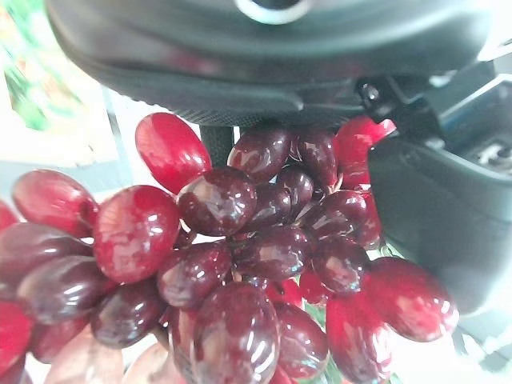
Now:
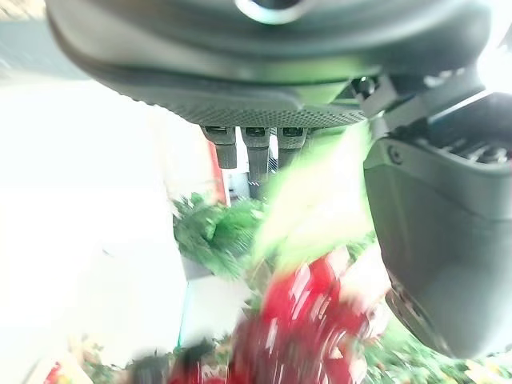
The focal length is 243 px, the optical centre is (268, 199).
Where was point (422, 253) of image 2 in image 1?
on the gripper
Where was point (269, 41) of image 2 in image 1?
on the gripper
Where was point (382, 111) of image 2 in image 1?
on the gripper
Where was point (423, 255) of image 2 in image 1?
on the gripper
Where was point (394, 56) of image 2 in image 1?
on the gripper
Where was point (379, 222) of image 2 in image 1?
on the gripper
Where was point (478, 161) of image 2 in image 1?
on the gripper
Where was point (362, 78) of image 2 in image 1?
on the gripper
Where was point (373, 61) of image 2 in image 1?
on the gripper
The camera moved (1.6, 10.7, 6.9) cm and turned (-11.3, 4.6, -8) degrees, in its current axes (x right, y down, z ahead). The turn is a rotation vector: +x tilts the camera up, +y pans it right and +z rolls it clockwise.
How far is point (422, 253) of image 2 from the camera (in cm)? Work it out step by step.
In image 1: it moves with the camera, so can't triangulate
Depth ≈ 6.9 cm
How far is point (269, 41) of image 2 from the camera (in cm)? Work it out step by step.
In image 1: it moves with the camera, so can't triangulate
Depth ≈ 4.4 cm
